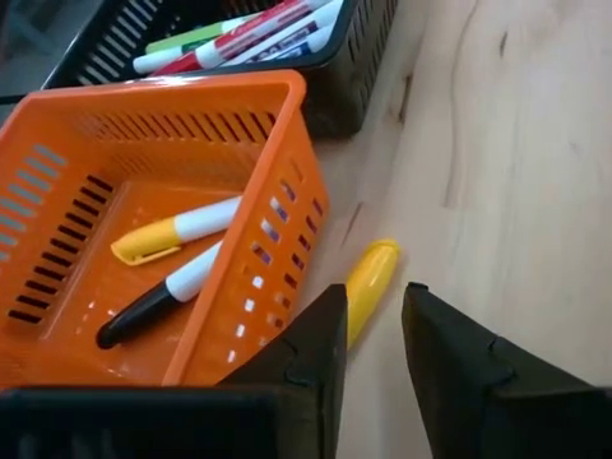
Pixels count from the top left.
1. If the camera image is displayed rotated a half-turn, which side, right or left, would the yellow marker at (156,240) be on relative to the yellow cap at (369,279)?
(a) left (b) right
(b) right
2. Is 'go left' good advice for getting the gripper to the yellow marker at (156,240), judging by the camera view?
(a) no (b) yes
(b) yes
